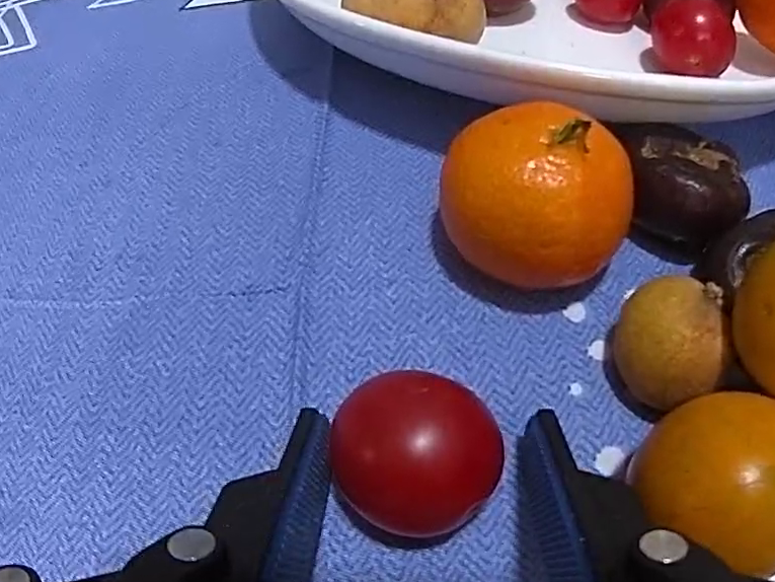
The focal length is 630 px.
<question>Can I get the width of the red tomato? (in centimeters) No need to be exact.</question>
<answer>3cm</answer>
<question>Distance from the red tomato at (415, 452) to the yellow-orange fruit at (726, 496)? (in centimeters) No need to be exact.</question>
<answer>5cm</answer>
